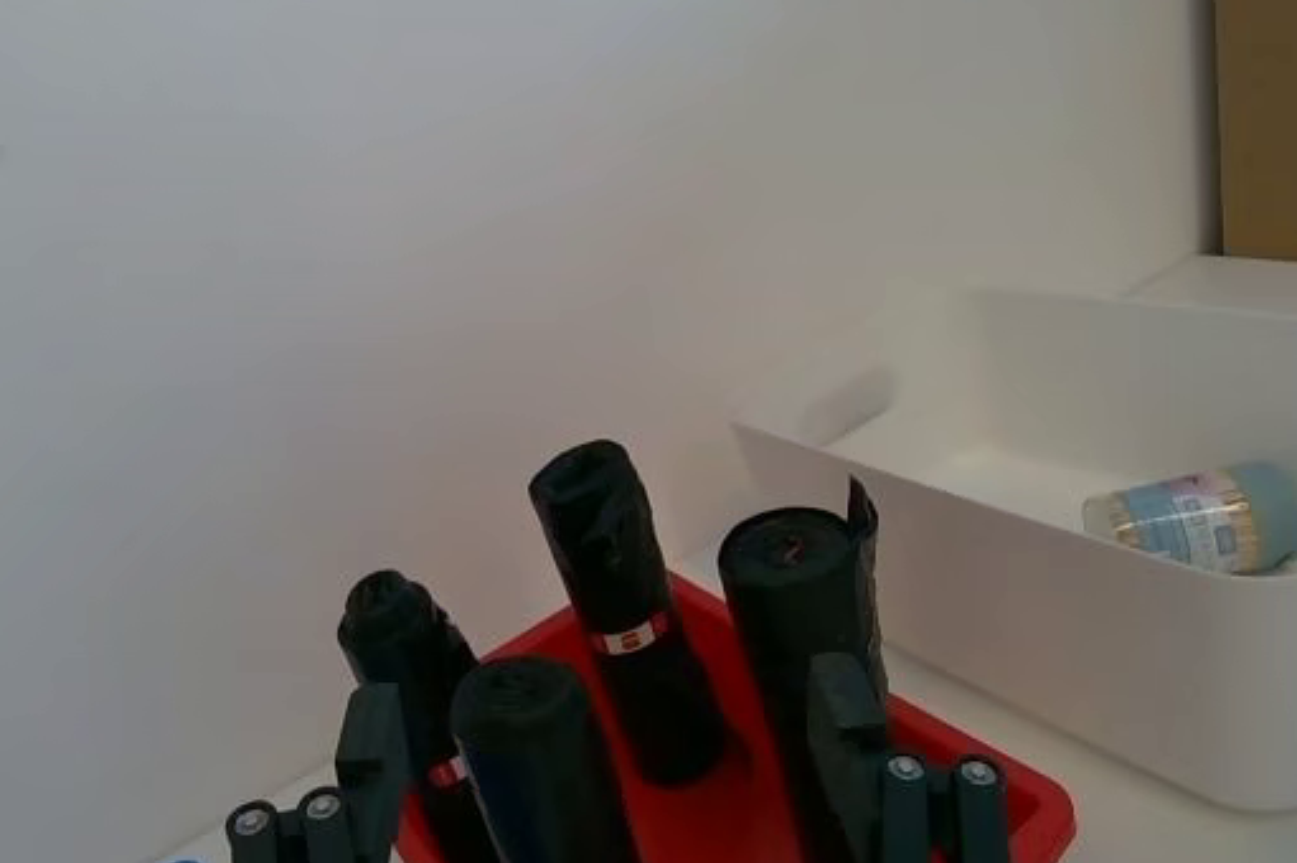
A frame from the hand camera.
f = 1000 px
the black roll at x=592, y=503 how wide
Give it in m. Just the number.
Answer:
0.037
